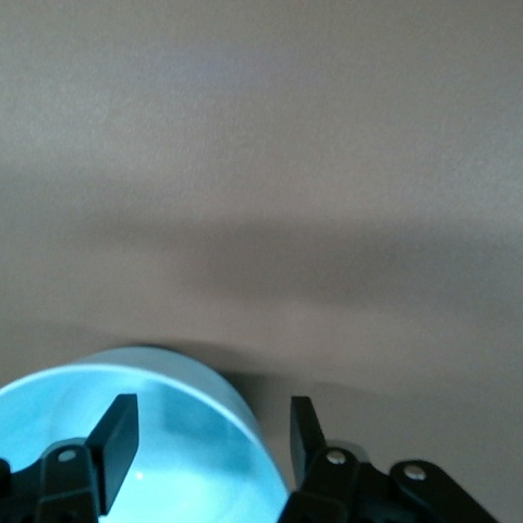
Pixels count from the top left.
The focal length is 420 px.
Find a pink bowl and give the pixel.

I don't see the pink bowl anywhere in the frame.

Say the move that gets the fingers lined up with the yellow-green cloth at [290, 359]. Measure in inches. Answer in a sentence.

I'd need a view that shows the yellow-green cloth, and this one doesn't.

Does the blue bowl at [24, 436] lie left or right of the jaws? Tell me briefly.

Confirmed: left.

